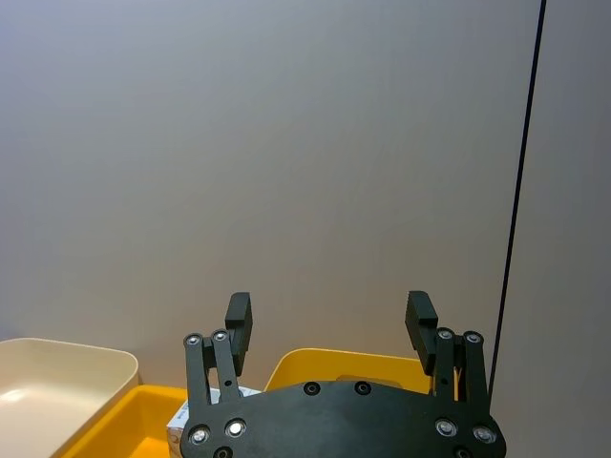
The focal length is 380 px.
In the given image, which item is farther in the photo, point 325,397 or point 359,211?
point 359,211

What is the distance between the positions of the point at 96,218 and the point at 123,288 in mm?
96

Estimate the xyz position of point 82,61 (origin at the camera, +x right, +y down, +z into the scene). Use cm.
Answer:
(-25.2, -18.8, 41.7)

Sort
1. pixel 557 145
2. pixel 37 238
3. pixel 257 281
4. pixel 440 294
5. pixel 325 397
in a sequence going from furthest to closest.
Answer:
pixel 37 238, pixel 257 281, pixel 440 294, pixel 557 145, pixel 325 397

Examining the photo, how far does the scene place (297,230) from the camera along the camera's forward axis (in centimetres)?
41.4

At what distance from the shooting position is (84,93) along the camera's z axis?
42.7 cm

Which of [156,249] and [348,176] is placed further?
[156,249]

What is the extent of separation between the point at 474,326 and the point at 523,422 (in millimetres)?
129

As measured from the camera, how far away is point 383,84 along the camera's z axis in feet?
1.177

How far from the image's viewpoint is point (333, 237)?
1.337 feet

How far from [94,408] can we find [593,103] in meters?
0.674

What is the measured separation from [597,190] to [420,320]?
0.301 meters

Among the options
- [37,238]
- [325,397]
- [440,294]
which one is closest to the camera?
[325,397]

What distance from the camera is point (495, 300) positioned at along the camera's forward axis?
1.275ft

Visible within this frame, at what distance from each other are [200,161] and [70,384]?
38.6cm

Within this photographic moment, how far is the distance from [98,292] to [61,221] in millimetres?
103

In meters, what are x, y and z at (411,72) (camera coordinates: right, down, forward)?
(0.098, -0.147, 0.351)

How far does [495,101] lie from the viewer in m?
0.342

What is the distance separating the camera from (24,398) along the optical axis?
52.8 cm

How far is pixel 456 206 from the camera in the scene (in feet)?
1.223

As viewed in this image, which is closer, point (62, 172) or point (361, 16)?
point (361, 16)

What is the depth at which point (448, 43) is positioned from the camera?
0.338 m

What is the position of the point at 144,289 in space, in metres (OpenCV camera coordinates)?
(-0.207, 0.077, 0.477)
